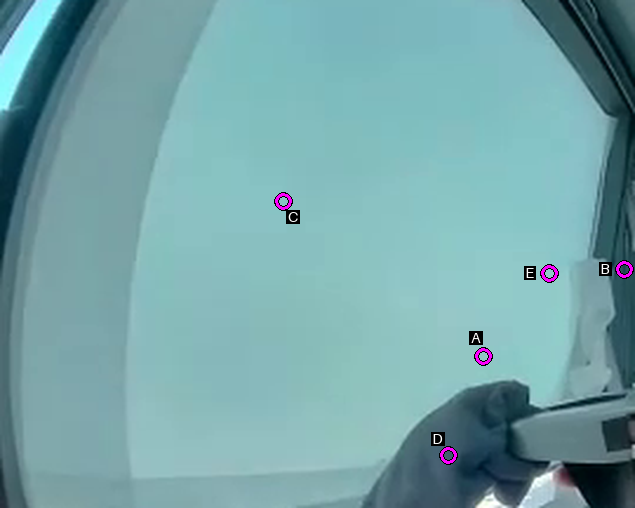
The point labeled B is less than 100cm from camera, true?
yep
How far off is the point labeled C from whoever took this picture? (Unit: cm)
34.2cm
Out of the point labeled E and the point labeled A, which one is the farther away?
the point labeled E
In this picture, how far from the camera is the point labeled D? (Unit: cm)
17.0cm
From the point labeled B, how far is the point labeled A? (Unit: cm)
38.4cm
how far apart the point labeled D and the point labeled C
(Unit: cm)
25.5cm
